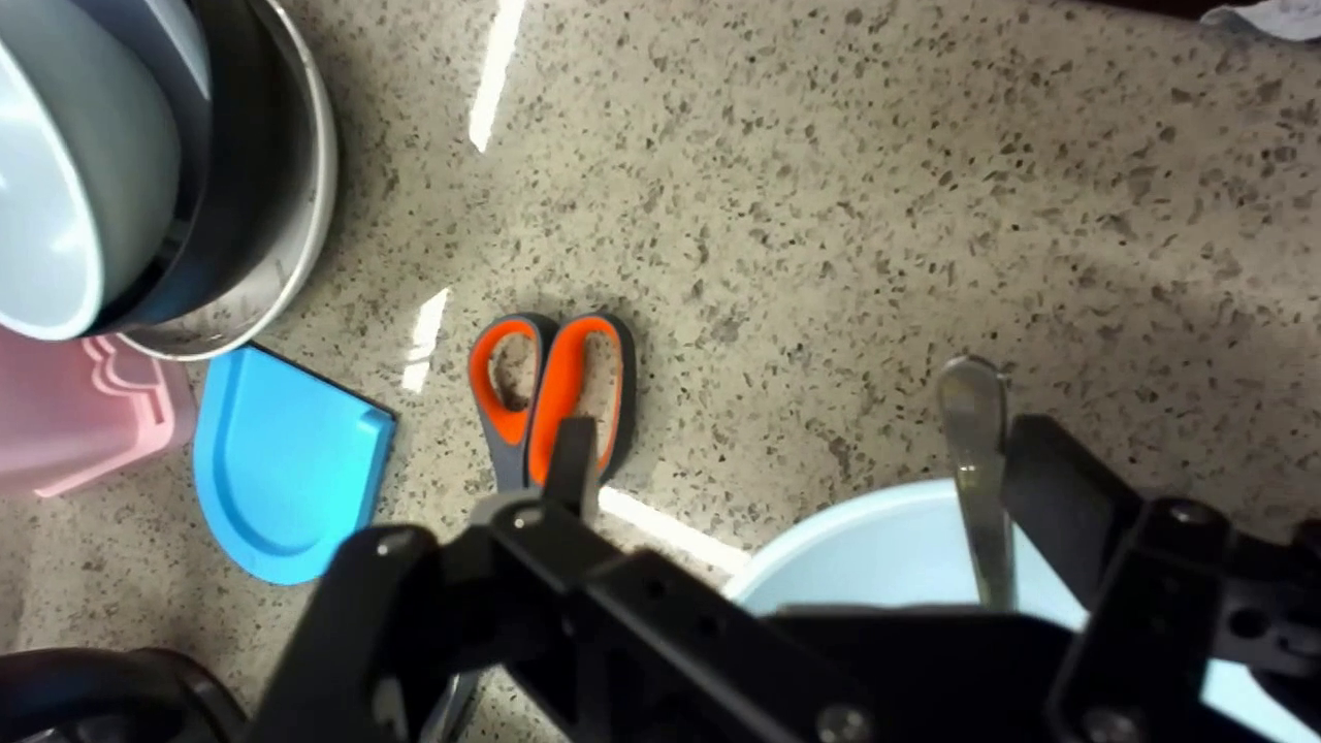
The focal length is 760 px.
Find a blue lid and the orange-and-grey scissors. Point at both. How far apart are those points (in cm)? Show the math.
Blue lid: pixel (291, 445), depth ≈ 36.1 cm
Orange-and-grey scissors: pixel (520, 429), depth ≈ 30.3 cm
Gap across the image ≈ 12.1 cm
Depth gap = 36.1 − 30.3 = 5.8 cm
Straight-line distance = √(gap across the image² + depth gap²) = √(12.1² + 5.8²) = 13.4 cm
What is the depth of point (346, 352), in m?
0.35
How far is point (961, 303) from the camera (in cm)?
25.1
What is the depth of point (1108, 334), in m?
0.24
